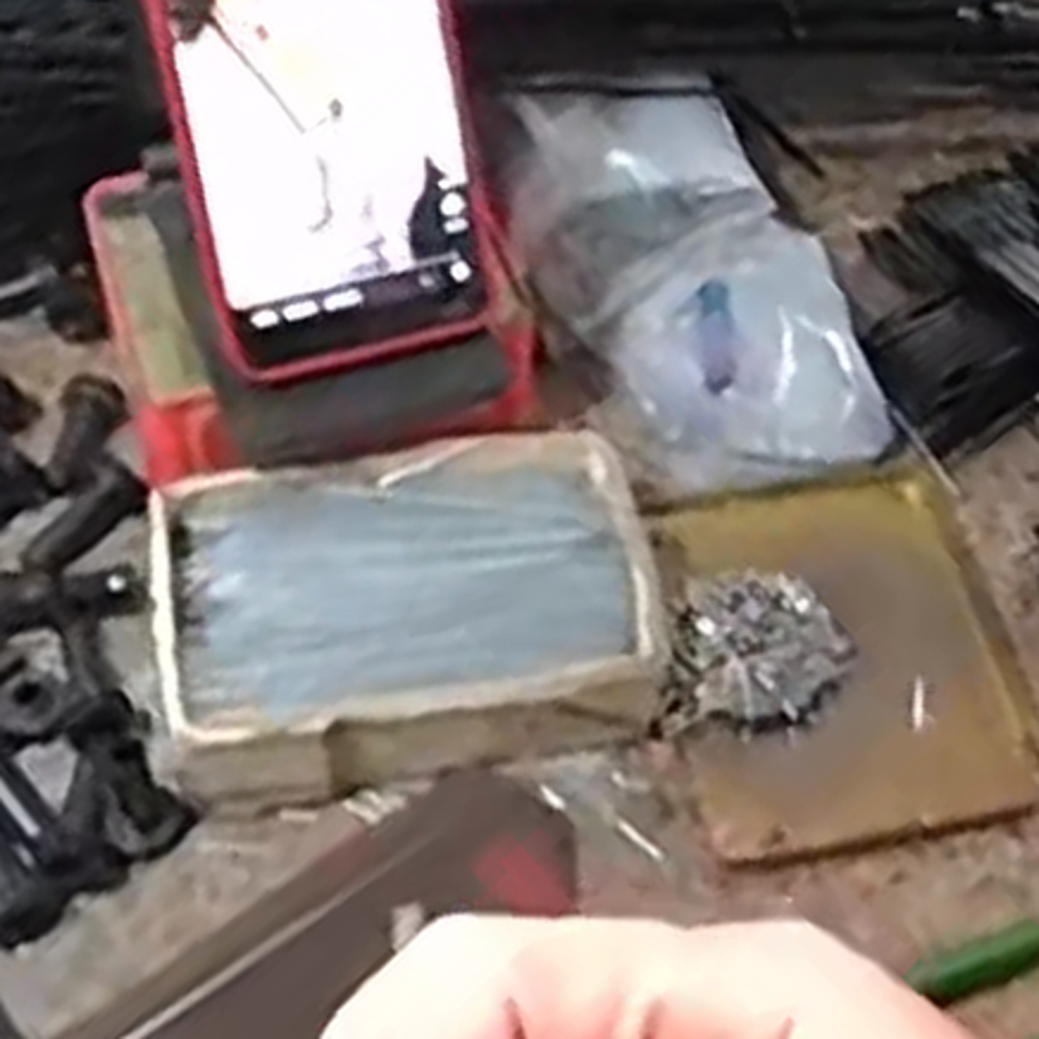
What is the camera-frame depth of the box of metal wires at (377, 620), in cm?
51.2
